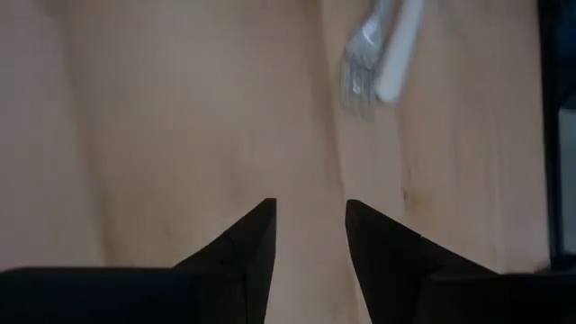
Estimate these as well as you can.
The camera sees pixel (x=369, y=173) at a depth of 19.4 cm.
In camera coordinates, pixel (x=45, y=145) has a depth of 13.6 cm.
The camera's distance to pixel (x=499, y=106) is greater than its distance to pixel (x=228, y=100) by 6.8 cm.
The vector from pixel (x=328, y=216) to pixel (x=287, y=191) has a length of 3.3 cm.
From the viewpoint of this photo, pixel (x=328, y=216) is 18.6 cm away.
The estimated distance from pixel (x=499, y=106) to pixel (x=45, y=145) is 29.9 cm.
